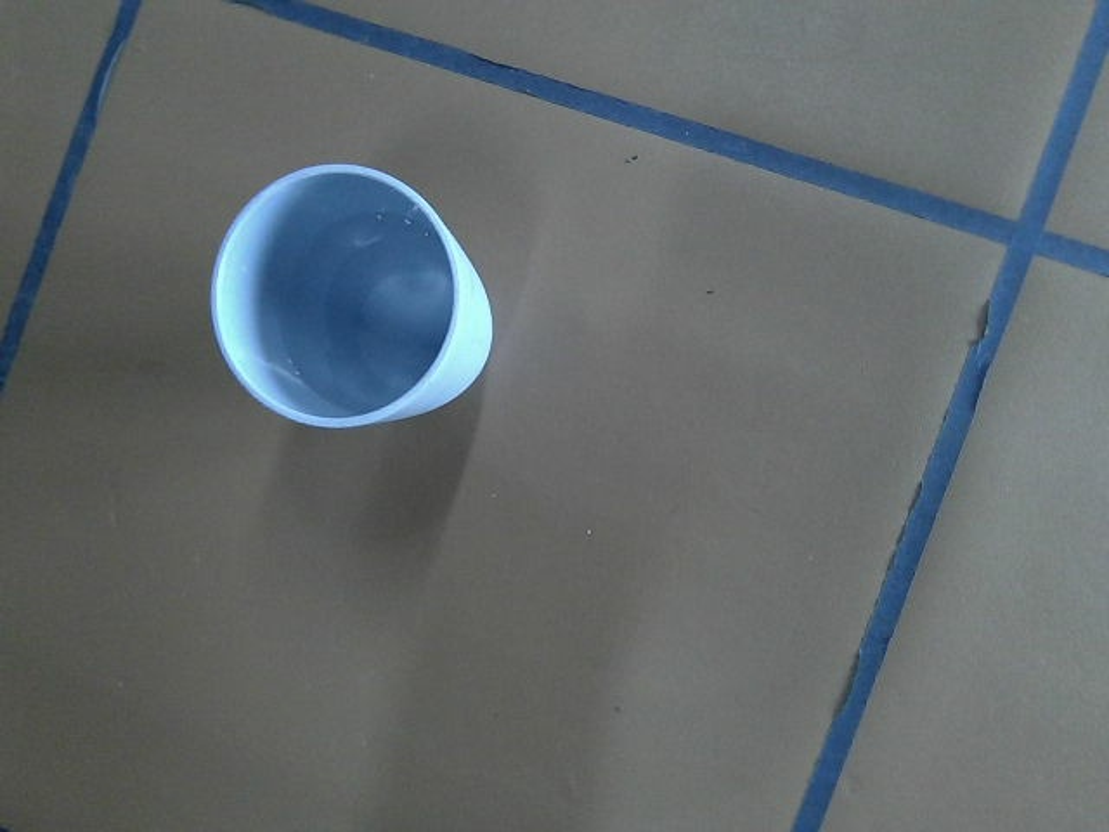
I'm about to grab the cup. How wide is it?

About 79 mm.

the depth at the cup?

About 325 mm.

